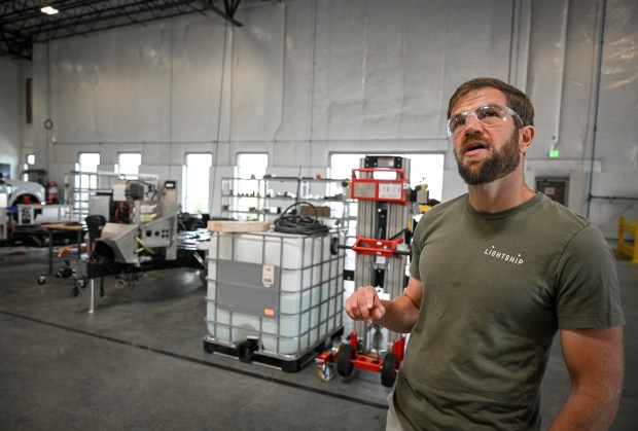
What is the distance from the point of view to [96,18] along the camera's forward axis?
12945 millimetres

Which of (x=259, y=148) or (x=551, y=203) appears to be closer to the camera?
(x=551, y=203)

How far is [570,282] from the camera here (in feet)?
3.06

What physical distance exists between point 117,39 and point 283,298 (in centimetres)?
1357

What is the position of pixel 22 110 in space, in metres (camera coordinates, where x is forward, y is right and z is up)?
(16.53, -12.15, 4.29)

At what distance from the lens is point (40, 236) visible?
27.9 feet

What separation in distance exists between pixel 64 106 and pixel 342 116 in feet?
35.3

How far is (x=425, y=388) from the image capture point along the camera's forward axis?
1138 millimetres

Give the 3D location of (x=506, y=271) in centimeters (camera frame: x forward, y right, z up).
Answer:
(101, 47, -14)

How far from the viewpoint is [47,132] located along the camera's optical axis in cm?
1506

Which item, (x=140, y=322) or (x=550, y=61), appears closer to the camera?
(x=140, y=322)

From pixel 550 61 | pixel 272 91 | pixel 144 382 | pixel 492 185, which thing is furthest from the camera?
pixel 272 91

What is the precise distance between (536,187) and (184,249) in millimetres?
7481

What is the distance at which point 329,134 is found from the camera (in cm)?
1043

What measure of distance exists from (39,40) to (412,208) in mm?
17383

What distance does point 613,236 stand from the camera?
28.3 ft

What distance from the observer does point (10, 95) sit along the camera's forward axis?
16266 mm

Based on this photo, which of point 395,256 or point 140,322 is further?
point 140,322

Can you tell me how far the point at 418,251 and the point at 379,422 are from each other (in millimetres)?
1687

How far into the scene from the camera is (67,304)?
4.82 m

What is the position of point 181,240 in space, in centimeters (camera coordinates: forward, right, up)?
(620, -211, -38)

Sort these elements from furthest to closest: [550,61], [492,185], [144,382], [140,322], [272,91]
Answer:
1. [272,91]
2. [550,61]
3. [140,322]
4. [144,382]
5. [492,185]

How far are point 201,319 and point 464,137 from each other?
4.05 metres
